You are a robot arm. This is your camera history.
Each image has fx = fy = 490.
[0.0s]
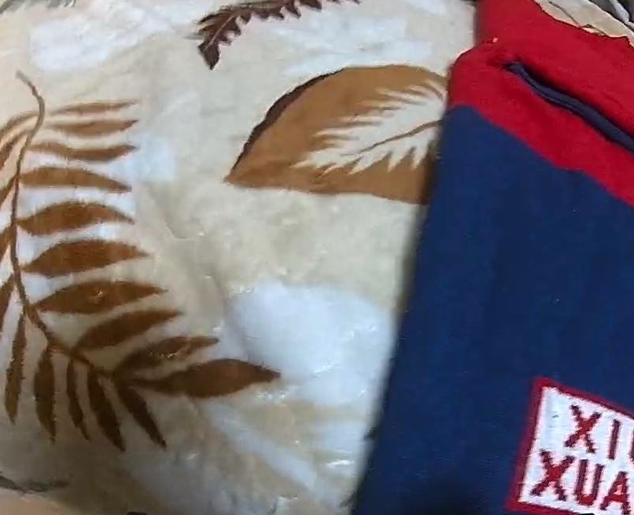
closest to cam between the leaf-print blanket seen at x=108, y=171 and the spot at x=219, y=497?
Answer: the spot at x=219, y=497
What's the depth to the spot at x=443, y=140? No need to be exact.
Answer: 21 cm
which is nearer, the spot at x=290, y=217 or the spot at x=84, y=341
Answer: the spot at x=84, y=341
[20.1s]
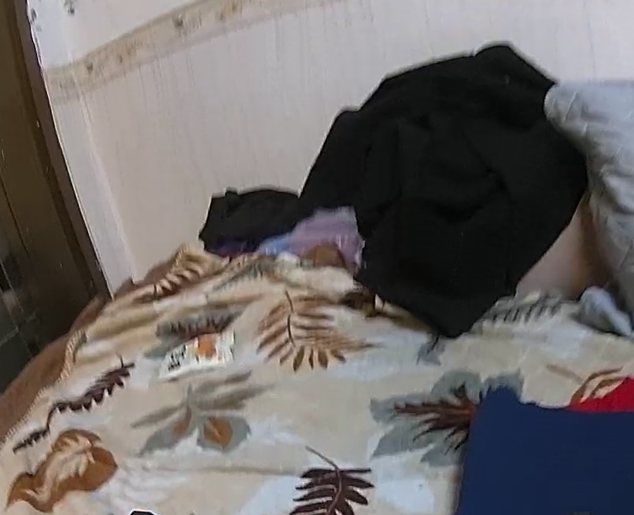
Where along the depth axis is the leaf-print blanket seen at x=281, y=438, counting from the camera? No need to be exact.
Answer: 42 cm
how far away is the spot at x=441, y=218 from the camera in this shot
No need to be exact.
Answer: 60 cm
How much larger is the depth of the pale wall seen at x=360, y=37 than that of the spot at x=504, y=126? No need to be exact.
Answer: 19 cm
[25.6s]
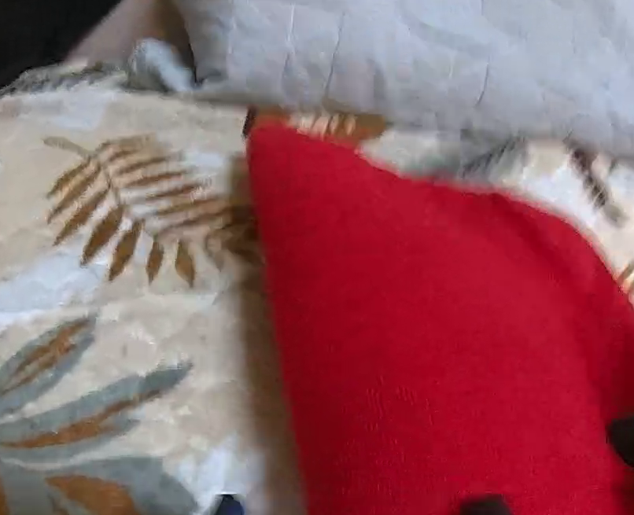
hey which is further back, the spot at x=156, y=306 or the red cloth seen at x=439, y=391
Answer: the spot at x=156, y=306
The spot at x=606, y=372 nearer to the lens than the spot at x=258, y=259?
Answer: yes
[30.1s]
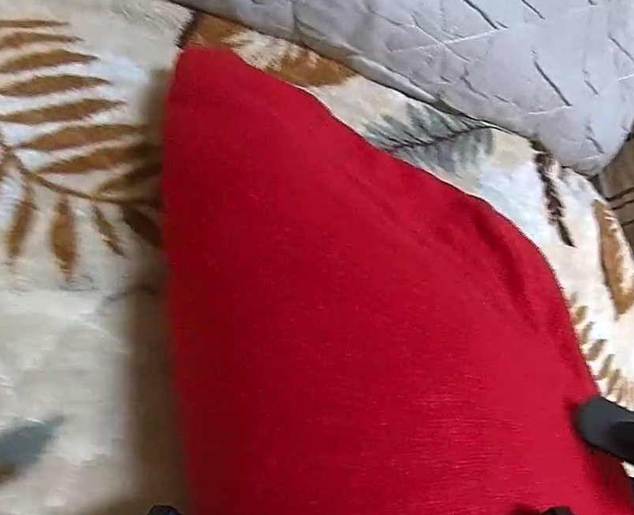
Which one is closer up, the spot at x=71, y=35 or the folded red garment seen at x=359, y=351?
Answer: the folded red garment seen at x=359, y=351
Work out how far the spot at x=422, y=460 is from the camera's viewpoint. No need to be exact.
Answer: 9 cm
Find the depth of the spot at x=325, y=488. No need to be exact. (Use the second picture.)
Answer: 36 cm
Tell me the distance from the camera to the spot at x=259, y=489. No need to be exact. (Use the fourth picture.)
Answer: 9 cm
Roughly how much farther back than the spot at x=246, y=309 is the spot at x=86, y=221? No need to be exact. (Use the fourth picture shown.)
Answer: 4 cm
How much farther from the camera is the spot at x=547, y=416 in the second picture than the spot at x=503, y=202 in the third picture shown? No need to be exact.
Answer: 9 cm
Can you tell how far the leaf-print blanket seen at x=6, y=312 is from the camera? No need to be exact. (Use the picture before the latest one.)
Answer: 19 cm
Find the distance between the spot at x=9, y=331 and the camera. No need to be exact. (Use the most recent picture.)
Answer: 12 cm
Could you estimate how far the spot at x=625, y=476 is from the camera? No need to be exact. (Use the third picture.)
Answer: 14 cm
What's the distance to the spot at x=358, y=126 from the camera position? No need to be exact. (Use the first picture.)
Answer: 21 cm
